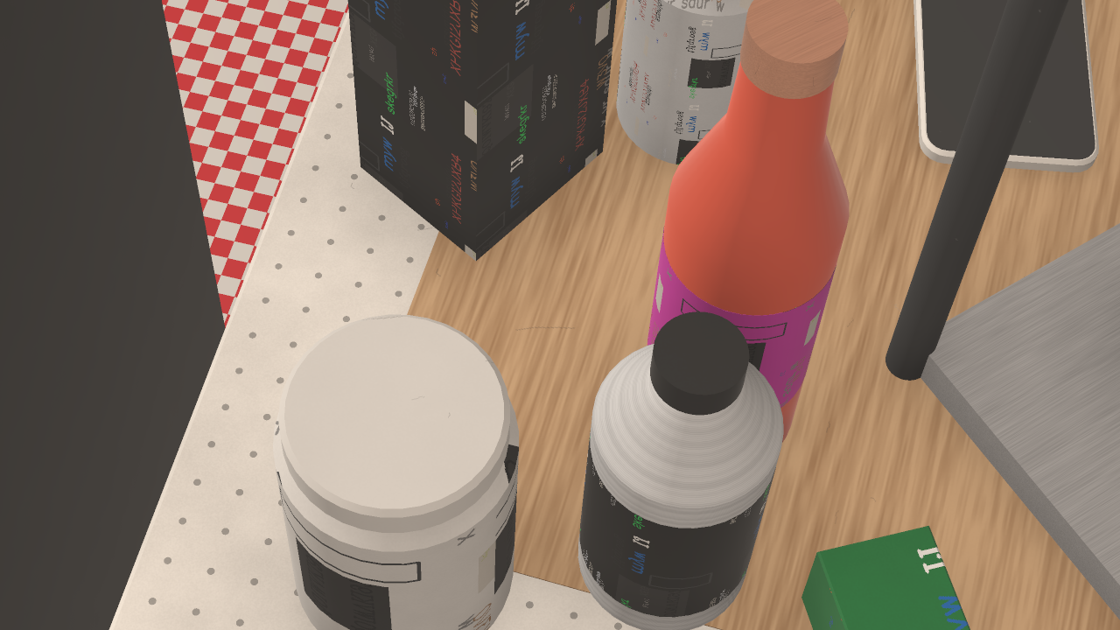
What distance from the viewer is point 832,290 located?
0.834 m

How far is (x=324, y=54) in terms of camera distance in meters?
2.019

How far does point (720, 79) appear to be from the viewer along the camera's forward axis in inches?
31.76

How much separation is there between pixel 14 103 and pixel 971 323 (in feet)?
1.854

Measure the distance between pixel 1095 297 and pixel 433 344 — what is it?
0.291 m

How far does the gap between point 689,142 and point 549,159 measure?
0.059 metres

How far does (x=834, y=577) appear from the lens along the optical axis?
72.3 cm

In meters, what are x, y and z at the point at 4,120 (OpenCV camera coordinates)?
(-0.298, -0.105, 1.112)

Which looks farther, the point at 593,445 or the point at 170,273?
the point at 170,273

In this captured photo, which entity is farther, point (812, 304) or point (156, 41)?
point (156, 41)

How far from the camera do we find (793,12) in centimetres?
60.9

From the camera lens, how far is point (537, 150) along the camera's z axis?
0.812m

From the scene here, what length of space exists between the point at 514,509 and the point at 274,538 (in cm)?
11.5

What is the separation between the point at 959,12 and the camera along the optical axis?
0.901m

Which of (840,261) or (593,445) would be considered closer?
(593,445)

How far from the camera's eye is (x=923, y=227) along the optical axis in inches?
33.52

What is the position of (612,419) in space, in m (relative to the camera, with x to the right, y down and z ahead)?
(0.017, 0.034, 0.671)
